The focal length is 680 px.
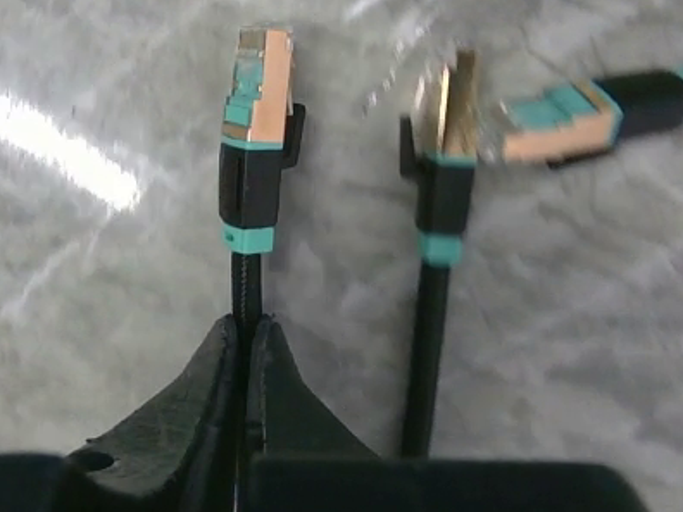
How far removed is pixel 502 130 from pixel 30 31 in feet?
0.319

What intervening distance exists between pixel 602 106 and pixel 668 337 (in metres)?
0.065

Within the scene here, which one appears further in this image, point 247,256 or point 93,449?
point 247,256

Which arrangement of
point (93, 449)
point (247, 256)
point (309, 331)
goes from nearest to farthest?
1. point (93, 449)
2. point (247, 256)
3. point (309, 331)

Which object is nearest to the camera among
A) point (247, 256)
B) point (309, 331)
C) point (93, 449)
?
point (93, 449)

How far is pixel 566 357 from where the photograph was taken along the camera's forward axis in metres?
0.164

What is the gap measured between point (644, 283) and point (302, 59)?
0.091m

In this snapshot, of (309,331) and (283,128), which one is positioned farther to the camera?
(309,331)

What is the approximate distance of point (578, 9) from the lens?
142mm

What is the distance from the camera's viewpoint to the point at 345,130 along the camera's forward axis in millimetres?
145

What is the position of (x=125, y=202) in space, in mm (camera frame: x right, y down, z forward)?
(-48, -12, 146)

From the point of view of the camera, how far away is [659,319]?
6.41 inches

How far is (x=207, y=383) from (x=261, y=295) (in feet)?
0.138

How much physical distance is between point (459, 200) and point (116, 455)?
0.088 metres

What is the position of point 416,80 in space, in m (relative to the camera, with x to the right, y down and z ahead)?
(0.015, -0.037, 0.144)

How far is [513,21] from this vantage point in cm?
14.2

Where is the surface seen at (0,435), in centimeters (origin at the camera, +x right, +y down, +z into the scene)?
(-8.4, 4.4, 15.9)

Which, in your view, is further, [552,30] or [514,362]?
[514,362]

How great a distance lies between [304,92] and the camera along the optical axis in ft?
0.468

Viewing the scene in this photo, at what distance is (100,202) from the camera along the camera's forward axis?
0.478ft

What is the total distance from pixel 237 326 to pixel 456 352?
0.176 ft

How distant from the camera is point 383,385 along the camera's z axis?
0.533 feet

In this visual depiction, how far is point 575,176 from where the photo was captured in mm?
152
